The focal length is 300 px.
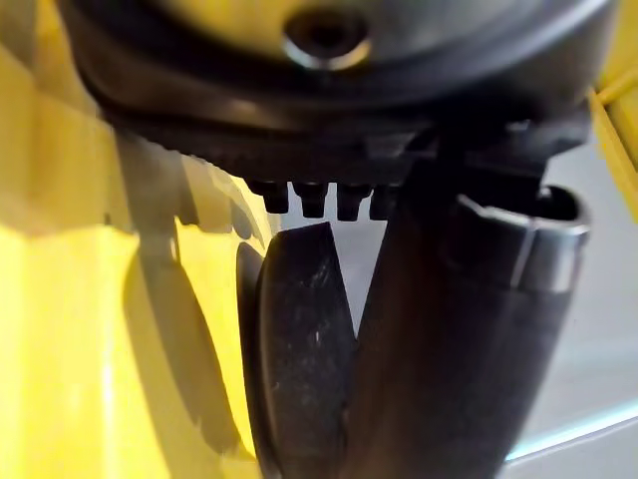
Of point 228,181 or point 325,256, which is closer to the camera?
point 325,256

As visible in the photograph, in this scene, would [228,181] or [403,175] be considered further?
[228,181]

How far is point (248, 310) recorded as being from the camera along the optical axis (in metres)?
0.107

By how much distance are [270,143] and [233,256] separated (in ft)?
0.220

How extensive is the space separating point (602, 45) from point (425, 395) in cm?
6.1

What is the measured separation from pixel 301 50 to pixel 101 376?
62 millimetres

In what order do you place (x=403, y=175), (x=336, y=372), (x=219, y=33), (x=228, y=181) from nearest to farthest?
(x=219, y=33) → (x=403, y=175) → (x=336, y=372) → (x=228, y=181)

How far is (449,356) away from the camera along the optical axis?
0.049 meters

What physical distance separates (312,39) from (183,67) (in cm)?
1.9

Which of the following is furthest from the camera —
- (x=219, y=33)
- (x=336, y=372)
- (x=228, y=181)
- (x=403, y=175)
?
(x=228, y=181)

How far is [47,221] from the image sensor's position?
0.048 metres

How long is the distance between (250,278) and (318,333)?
39 mm

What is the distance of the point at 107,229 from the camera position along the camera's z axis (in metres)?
0.056

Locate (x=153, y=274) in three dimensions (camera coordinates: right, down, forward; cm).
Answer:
(-4.0, 0.4, 6.6)

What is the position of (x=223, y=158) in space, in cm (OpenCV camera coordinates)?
(-2.3, -2.0, 6.3)

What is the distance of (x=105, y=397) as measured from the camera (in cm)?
5.1

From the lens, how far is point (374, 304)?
0.061 m

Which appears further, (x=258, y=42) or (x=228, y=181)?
(x=228, y=181)

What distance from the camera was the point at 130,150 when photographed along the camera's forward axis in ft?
0.227

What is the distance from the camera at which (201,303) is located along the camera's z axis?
85 mm

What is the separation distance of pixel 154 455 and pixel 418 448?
0.172ft

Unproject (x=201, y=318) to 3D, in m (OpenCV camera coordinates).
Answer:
(-0.037, 0.018, 0.084)

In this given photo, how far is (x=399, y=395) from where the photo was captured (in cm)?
5.5
